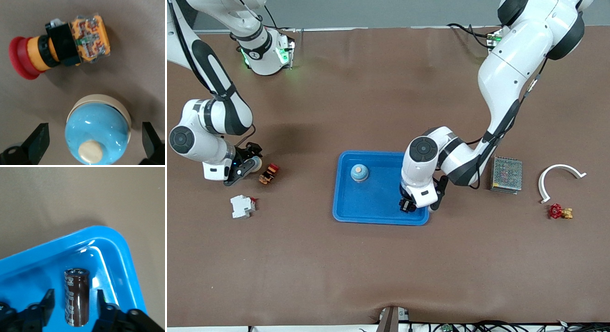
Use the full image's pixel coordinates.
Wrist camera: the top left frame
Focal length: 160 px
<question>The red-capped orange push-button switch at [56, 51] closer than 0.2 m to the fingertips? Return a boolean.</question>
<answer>true</answer>
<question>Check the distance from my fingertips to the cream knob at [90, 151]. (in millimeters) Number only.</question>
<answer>39</answer>
